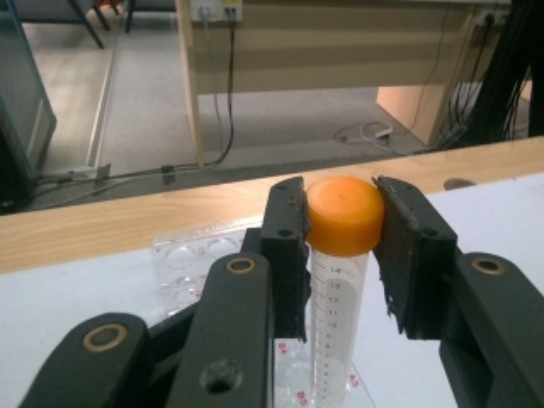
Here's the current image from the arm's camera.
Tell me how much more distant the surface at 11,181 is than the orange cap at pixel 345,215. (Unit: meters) 1.13 metres
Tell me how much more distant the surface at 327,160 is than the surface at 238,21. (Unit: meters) 0.42 metres
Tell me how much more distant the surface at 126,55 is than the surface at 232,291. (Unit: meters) 2.70 metres
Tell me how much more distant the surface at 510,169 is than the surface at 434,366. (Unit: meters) 0.23 metres
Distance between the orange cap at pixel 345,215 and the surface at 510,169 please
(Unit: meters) 0.48 metres
